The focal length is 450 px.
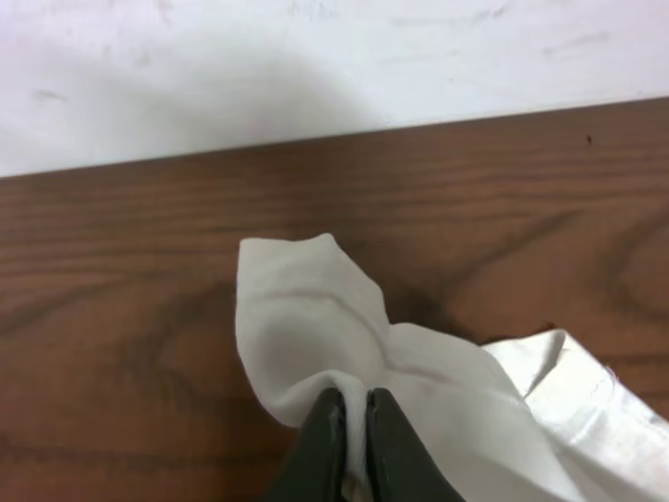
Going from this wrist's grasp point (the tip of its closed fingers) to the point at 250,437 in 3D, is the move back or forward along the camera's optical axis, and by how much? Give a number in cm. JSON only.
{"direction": "forward", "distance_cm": 7.4}

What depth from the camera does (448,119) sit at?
0.241 metres

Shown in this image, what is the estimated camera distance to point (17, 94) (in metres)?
0.189

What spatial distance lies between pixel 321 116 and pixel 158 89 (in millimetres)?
75

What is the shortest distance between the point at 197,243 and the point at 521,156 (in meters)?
0.169

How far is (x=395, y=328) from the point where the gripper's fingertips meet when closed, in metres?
0.091

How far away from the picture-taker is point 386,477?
60mm

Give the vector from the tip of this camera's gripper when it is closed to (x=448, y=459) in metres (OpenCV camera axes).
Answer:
(0.036, 0.039, 0.061)

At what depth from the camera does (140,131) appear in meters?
0.216

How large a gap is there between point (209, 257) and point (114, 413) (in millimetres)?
72

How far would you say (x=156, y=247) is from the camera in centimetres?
20.8

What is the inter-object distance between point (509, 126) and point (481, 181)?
44 mm

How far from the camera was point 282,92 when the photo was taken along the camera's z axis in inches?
8.21

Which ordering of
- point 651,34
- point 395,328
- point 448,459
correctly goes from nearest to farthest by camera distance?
point 448,459
point 395,328
point 651,34

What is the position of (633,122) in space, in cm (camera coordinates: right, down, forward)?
(16.8, -7.3, 24.5)

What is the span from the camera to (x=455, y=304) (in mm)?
194

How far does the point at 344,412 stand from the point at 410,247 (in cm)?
12.8

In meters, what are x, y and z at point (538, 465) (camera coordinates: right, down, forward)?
(0.073, 0.076, 0.156)

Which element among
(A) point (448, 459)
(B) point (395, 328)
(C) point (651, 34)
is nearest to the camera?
(A) point (448, 459)

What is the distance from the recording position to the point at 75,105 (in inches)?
7.77

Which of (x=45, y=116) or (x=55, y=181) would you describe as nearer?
(x=45, y=116)

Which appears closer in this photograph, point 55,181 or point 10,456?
point 10,456

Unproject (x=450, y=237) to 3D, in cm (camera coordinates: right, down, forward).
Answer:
(5.5, -0.6, 20.9)

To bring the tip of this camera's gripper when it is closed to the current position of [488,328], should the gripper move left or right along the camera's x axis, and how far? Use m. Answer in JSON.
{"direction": "right", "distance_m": 0.062}

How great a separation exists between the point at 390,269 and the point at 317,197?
0.051 m

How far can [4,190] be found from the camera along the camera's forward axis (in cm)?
22.3

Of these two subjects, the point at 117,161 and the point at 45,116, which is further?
the point at 117,161
